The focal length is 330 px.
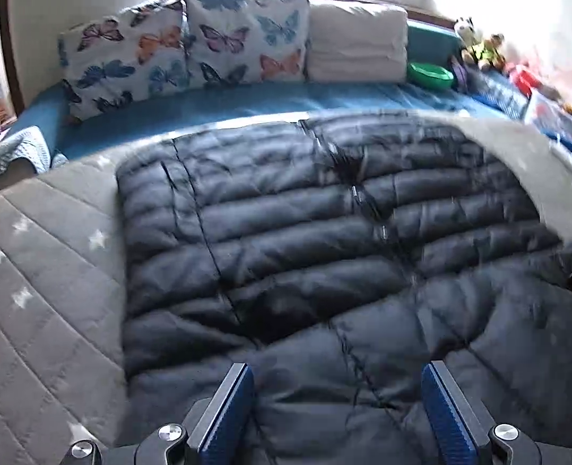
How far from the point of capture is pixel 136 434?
14.1 centimetres

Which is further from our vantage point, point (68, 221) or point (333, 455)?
point (68, 221)

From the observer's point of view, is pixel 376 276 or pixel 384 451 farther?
pixel 376 276

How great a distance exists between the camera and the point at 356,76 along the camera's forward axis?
1502 mm

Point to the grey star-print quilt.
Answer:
(18, 295)

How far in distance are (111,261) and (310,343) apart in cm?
20.3

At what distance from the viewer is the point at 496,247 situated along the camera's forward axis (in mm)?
253

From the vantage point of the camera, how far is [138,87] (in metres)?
1.156

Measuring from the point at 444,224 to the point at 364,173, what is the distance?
92 millimetres

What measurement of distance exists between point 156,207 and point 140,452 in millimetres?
235

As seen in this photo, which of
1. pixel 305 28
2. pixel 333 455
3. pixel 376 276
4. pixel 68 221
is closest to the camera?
pixel 333 455

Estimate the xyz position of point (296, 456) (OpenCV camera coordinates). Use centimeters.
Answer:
(0.2, 11.0, 13.6)

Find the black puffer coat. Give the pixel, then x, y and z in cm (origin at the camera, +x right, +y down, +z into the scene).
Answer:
[325, 252], at (2.9, 1.5, 24.0)

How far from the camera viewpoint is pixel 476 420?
68 mm

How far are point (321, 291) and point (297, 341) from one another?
0.041 meters

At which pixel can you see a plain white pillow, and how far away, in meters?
(357,39), 1.393 meters

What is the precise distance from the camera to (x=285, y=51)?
1.308 meters

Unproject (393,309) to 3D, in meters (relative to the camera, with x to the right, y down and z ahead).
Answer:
(0.073, 0.052, 0.209)

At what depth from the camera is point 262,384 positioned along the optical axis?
0.170 metres

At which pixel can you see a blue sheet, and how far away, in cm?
(242, 104), 116.1 cm

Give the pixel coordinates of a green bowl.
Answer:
(430, 74)

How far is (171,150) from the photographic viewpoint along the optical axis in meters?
0.358
